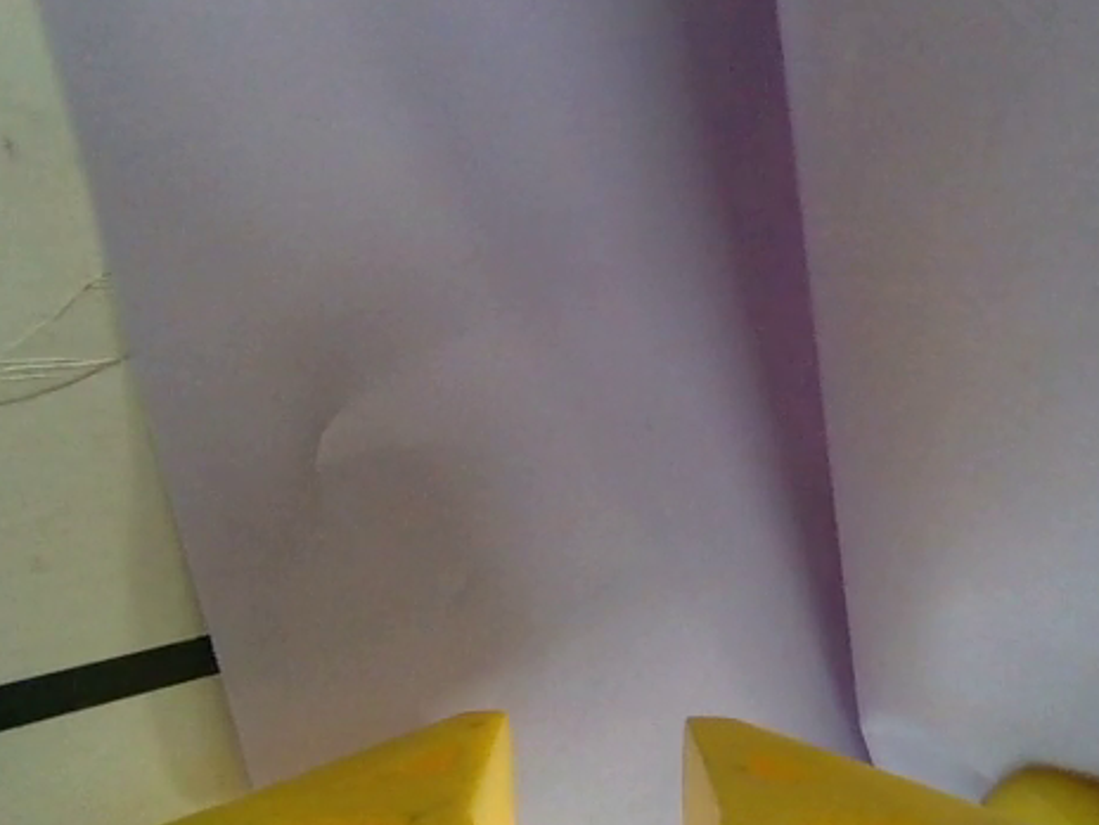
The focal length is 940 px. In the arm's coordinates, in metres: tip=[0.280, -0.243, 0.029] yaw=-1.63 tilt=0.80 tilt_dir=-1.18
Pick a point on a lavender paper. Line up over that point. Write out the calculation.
Lavender paper: pixel (491, 321)
Spot straight below the gripper: (475, 697)
Error right in the image ≈ 0.003 m
Error up in the image ≈ 0.043 m
Image right, in the arm's axes = (cos(yaw), sin(yaw)) = (cos(-1.63), sin(-1.63)) = (-0.059, -0.998)
Image up, in the arm's axes = (-sin(yaw), cos(yaw)) = (0.998, -0.059)
Move = error right × image right + error up × image up = 0.003 × (-0.059, -0.998) + 0.043 × (0.998, -0.059) = (0.043, -0.006) m
Goal = tip + move = (0.280, -0.243) + (0.043, -0.006) = (0.323, -0.249) m
Distance to move = √(0.043² + (-0.006)²) = 0.043 m
Lined up before the move (within 0.02 m)? 0.043 ≥ 0.02, so no
